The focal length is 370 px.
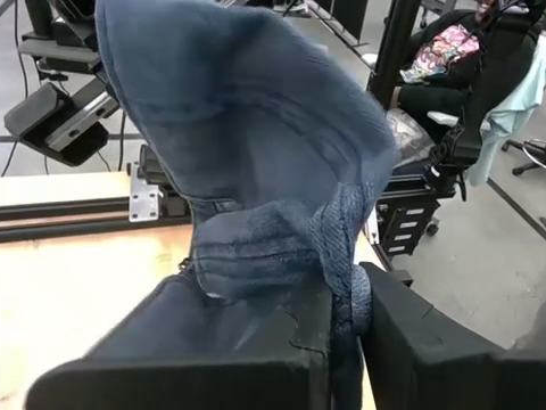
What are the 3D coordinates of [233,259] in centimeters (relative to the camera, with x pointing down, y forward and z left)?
(1.9, 13.1, 1.4)

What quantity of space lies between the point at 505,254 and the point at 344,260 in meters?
2.313

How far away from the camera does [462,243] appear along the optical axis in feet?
6.654

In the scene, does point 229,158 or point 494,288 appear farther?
point 494,288

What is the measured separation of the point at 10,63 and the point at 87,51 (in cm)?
296.2

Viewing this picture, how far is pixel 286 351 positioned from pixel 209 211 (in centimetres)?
9.3

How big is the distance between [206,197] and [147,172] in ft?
1.796

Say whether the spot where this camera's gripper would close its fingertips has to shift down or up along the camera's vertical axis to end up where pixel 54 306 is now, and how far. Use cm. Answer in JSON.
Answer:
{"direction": "down", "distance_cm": 13.0}

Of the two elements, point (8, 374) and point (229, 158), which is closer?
point (229, 158)

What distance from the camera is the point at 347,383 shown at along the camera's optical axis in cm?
9.1

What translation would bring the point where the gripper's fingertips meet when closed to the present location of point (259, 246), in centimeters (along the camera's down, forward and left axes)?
(-0.6, 1.9, 2.4)

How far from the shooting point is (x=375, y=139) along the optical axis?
0.358 feet

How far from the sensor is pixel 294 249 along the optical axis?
0.120 m

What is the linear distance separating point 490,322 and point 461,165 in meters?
1.209

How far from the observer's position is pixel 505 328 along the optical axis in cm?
161.9

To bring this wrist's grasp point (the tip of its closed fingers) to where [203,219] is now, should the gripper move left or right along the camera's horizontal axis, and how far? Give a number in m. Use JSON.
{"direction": "left", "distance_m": 0.046}

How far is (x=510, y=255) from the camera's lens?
1.978m

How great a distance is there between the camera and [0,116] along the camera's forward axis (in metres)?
2.609

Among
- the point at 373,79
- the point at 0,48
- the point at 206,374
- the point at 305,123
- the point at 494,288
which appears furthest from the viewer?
the point at 0,48

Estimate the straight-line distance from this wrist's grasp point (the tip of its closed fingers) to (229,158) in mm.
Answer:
61

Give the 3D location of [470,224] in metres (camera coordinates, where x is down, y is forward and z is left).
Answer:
(0.121, 2.149, -1.206)

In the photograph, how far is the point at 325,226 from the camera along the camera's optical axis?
0.330 feet

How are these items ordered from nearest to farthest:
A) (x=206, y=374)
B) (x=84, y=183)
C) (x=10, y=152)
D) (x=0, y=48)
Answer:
(x=206, y=374) < (x=84, y=183) < (x=10, y=152) < (x=0, y=48)

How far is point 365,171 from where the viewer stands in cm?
10.9

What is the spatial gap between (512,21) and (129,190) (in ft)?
2.545

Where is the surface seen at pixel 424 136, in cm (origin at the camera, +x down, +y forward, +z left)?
(-28.9, 149.9, -63.8)

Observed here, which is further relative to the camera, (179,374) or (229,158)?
(229,158)
